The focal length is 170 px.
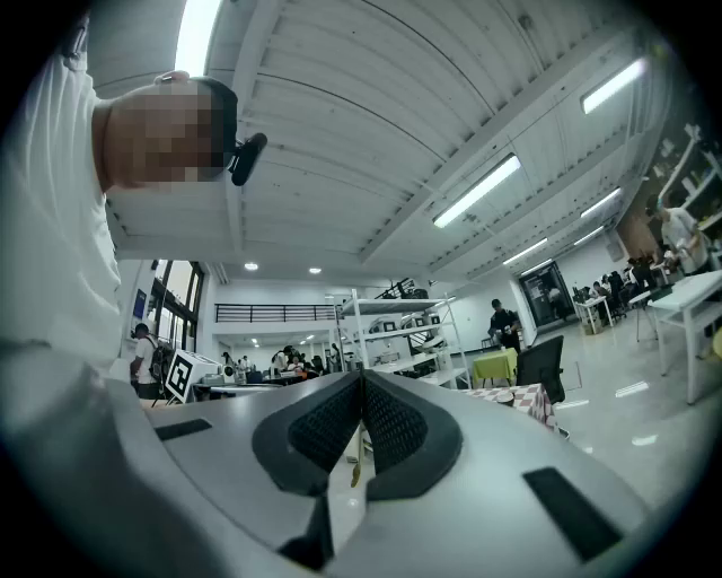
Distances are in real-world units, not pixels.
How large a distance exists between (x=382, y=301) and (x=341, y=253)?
124.0 centimetres

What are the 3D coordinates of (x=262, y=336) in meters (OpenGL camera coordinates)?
(-4.655, -2.286, -7.172)

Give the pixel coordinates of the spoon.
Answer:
(354, 473)

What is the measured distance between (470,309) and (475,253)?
9.827ft

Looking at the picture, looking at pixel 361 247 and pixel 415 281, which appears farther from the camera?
pixel 415 281

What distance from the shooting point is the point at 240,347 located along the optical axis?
7.30m

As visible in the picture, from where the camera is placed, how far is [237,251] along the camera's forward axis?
1.97 metres

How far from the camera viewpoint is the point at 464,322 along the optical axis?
238.26 inches

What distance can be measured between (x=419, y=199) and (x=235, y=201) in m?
2.00

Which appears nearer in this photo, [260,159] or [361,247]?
[260,159]

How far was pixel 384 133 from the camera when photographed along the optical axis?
1.21 m

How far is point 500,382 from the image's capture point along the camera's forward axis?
8.706 feet

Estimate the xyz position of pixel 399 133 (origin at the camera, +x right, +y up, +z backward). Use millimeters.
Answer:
(346, 1405, -1220)

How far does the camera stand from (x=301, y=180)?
153.2 centimetres

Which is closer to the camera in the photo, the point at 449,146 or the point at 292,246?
the point at 449,146

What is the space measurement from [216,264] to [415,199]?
7180mm

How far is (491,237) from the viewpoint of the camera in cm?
276.6

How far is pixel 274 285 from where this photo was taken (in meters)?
7.68
